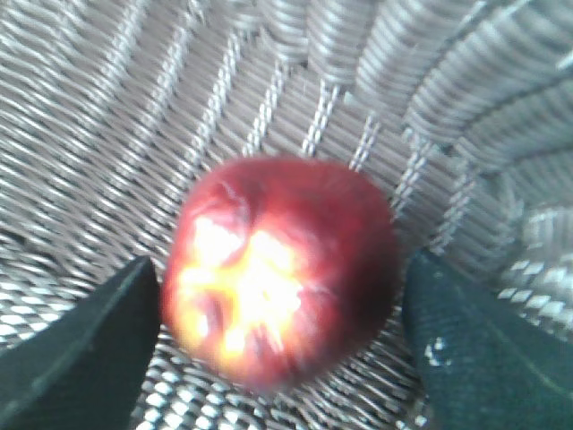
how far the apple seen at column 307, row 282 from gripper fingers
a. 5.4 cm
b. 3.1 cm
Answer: b
